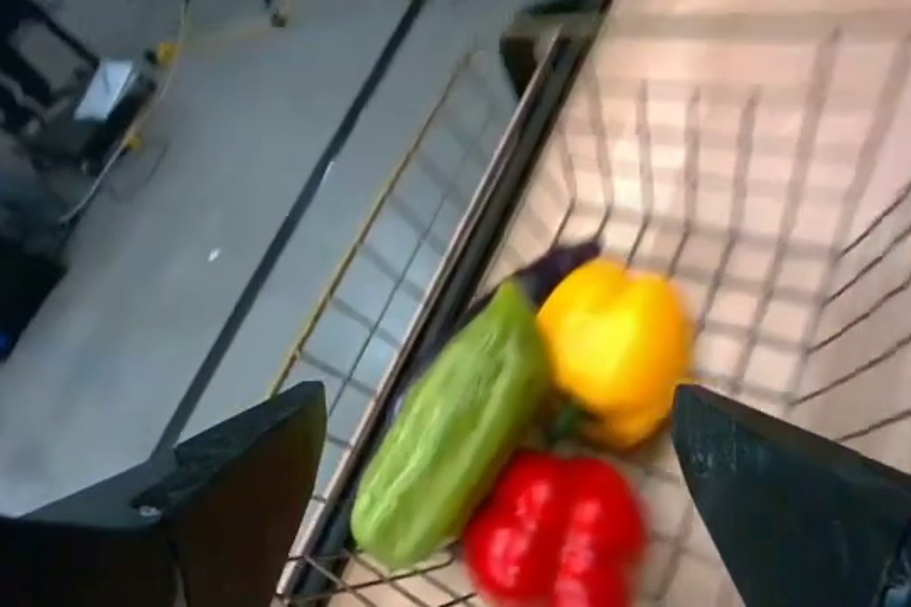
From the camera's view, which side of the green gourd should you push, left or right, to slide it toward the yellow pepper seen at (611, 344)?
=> Left
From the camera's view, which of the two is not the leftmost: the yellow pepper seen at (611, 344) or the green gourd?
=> The yellow pepper
